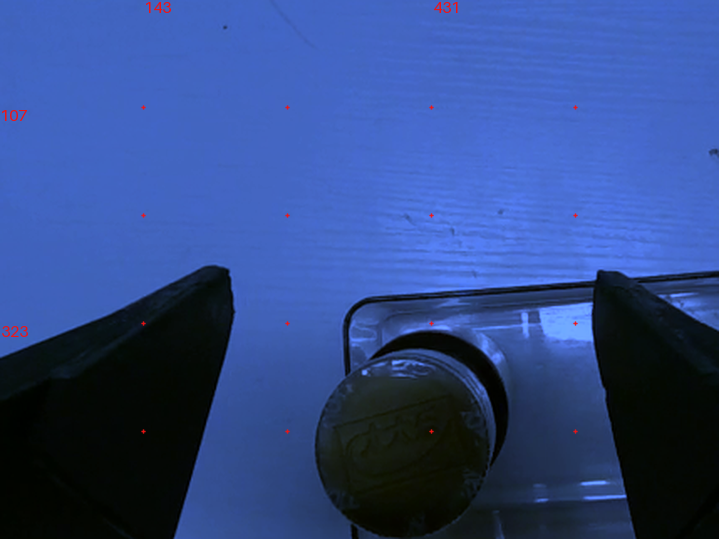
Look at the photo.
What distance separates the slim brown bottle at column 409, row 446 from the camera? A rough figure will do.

0.10 m

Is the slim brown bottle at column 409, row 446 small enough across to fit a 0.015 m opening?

No

